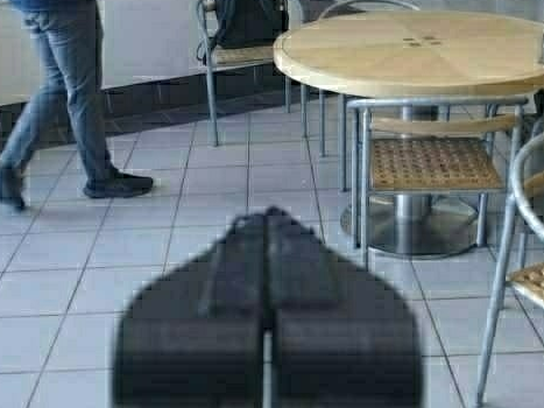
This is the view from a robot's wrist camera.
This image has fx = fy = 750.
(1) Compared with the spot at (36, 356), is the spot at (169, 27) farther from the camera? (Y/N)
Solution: Y
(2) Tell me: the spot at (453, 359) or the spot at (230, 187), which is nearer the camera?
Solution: The spot at (453, 359) is nearer.
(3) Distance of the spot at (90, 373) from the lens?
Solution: It's about 1.94 m away.
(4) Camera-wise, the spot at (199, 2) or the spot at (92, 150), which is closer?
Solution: The spot at (92, 150) is nearer the lens.
